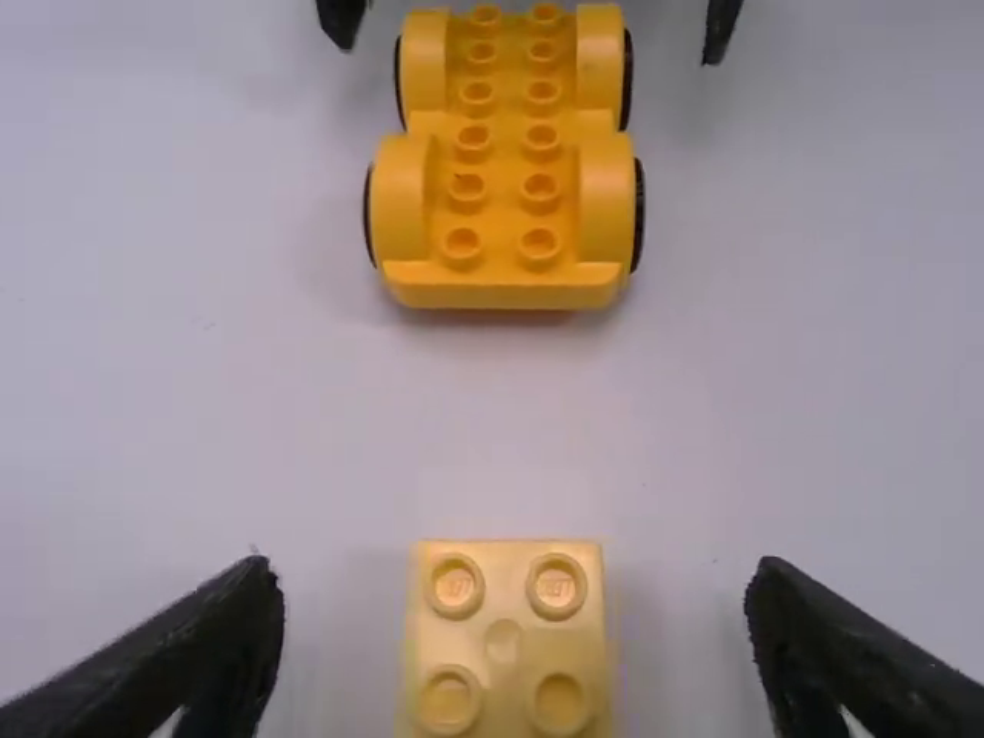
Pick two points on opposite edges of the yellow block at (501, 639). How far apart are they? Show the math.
Actual size ~ 3.1 cm
Opposite edges: (406, 639), (606, 639)
Apparent size = 606 - 406 = 200 px
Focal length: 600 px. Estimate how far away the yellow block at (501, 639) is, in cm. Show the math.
Distance from the camera = focal length * actual size / apparent size = 600 * 3.1 / 200 = 9.3 cm
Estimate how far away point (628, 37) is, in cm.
15.2
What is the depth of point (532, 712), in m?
0.088
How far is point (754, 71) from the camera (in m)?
0.183
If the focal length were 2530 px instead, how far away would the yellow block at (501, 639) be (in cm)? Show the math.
Distance from the camera = focal length * actual size / apparent size = 2530 * 3.1 / 200 = 39.2 cm
